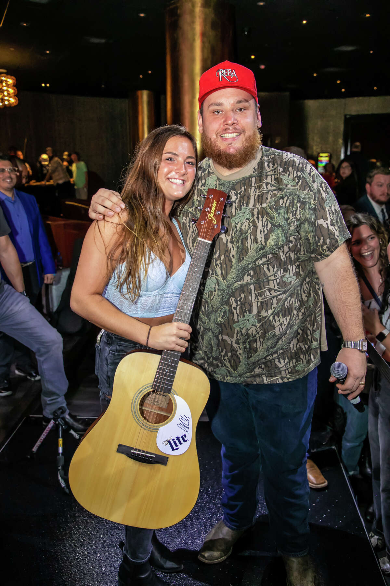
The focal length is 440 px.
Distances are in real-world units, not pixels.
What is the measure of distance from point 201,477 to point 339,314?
151 cm

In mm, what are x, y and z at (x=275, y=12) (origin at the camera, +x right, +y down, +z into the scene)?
(1308, -4540, 7086)

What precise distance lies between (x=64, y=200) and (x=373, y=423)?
10.2 m

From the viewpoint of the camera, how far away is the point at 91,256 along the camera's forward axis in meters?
1.66

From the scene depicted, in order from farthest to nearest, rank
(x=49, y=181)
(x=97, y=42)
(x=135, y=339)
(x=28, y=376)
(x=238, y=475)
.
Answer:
(x=49, y=181)
(x=97, y=42)
(x=28, y=376)
(x=238, y=475)
(x=135, y=339)

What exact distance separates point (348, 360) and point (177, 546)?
128cm

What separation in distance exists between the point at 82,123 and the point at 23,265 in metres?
12.8

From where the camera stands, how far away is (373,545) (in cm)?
226

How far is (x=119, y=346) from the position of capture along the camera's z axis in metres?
1.78

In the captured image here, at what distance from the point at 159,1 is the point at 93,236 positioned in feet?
22.2

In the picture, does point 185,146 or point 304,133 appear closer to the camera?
point 185,146

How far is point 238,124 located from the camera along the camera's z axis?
1739mm

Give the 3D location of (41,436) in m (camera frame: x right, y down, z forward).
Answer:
(-1.00, 0.93, 2.84)

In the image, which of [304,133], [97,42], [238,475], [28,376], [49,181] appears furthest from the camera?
[304,133]

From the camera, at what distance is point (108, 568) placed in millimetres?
2027

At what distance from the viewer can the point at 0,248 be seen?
317 centimetres

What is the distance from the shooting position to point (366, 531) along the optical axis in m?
2.30

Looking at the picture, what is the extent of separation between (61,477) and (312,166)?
218 cm

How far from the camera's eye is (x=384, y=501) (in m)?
2.02

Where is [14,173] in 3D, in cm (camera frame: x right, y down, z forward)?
(-167, -110, 405)

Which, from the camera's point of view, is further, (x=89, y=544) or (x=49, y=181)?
(x=49, y=181)

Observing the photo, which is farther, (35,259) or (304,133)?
(304,133)

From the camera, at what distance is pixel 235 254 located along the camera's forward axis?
5.73ft
